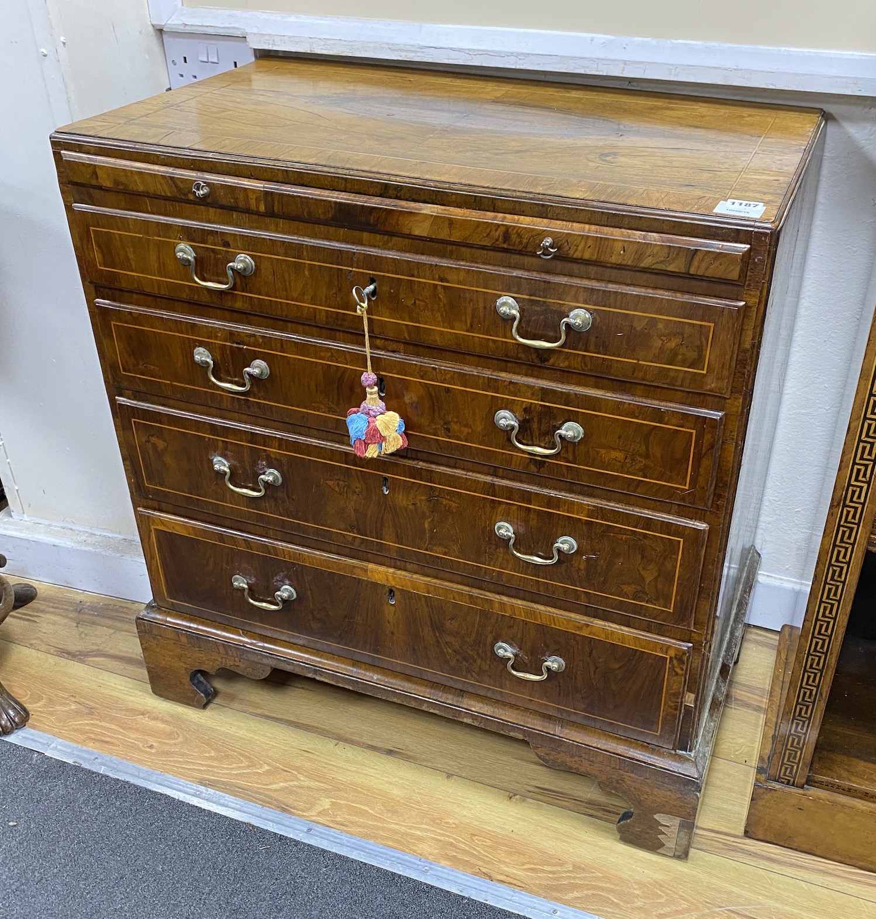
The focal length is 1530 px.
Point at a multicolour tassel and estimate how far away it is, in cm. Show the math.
Pixel: (372, 409)
Endpoints: (361, 287), (378, 455)
Size in the image = √((378 − 361)² + (455 − 287)²) = 169 px
Actual size ≈ 17.3 cm
Distance = focal length × actual size ÷ size in the image = 1530 × 17.3 ÷ 169 = 156.6 cm
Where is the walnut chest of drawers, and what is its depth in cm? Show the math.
Pixel: (488, 383)
Endpoints: (130, 107), (736, 642)
Size in the image = √((736 − 130)² + (642 − 107)²) = 808 px
Actual size ≈ 85.1 cm
Distance = focal length × actual size ÷ size in the image = 1530 × 85.1 ÷ 808 = 161.1 cm
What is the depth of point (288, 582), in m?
1.81
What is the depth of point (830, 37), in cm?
164.6
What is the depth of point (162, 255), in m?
1.62
